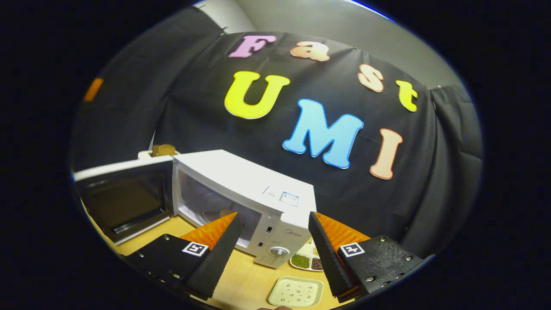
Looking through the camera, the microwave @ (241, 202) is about 27 centimetres away.
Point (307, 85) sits 60 centimetres from the camera.
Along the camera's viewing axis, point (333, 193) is 61 centimetres out.
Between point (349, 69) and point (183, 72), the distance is 108 centimetres.
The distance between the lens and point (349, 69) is 55 centimetres.
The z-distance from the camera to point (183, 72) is 60 centimetres.
